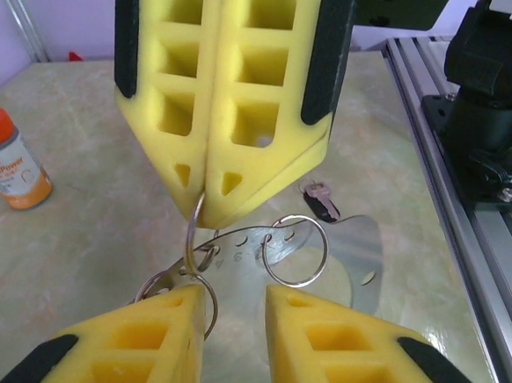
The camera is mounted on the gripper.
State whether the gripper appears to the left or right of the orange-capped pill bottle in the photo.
right
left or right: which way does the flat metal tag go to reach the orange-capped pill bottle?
left
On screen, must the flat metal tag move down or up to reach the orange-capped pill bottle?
up
